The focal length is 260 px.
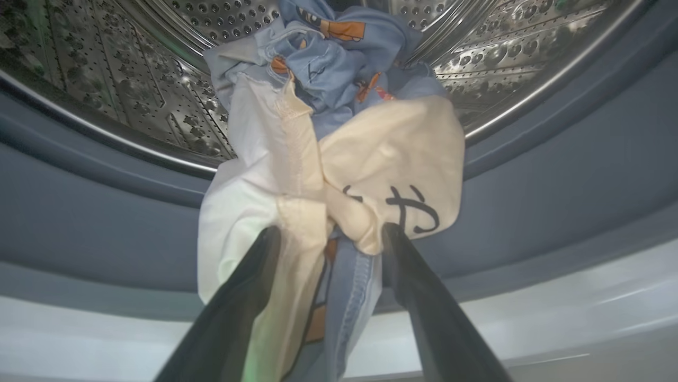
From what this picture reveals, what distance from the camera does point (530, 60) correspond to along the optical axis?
0.254 m

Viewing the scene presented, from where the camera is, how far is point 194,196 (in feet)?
0.463

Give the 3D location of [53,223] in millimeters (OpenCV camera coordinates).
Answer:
(-110, 14, 95)

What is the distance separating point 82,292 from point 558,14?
398 mm

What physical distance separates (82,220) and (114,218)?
0.036 ft

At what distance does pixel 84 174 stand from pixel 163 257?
58mm

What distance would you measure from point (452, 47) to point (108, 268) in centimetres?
39.9

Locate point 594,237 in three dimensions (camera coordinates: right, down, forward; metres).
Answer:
(0.083, 0.017, 0.080)

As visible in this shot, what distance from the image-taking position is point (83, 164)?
119 millimetres

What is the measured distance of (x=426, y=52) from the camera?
342 millimetres

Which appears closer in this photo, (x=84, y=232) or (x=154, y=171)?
(x=84, y=232)

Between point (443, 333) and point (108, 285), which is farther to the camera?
point (108, 285)

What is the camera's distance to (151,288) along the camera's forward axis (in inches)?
3.94

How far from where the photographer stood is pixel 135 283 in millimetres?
99

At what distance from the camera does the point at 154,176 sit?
137mm

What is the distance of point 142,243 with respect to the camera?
0.110 m

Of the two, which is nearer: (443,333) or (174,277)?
(443,333)

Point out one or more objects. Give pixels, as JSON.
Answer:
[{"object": "clothes", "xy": [381, 154]}, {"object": "steel drum", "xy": [133, 79]}]
